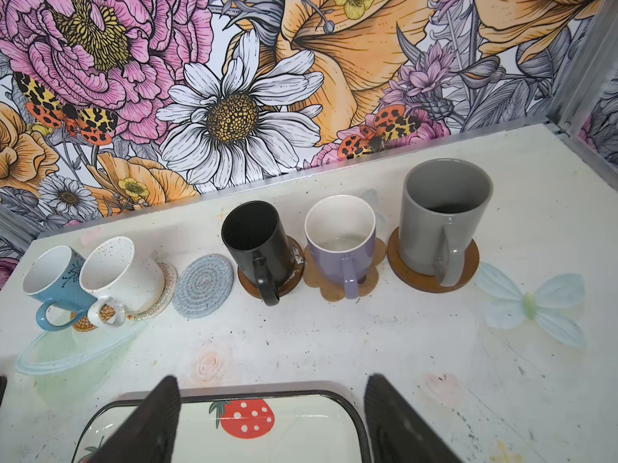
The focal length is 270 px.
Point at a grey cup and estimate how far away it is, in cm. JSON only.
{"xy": [448, 187], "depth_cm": 32.2}
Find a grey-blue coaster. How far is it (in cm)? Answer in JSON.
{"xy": [205, 282], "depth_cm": 45.6}
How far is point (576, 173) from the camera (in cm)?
39.2
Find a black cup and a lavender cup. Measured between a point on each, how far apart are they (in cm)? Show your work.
Black cup: at (254, 236), depth ≈ 40.8 cm
Lavender cup: at (340, 223), depth ≈ 39.3 cm
Gap in the image plane ≈ 12.7 cm
Depth gap = 40.8 - 39.3 = 1.5 cm
Straight-line distance = √(gap in the image plane² + depth gap²) = √(12.7² + 1.5²) = 12.8 cm
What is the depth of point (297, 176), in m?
0.567
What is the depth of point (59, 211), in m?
0.683
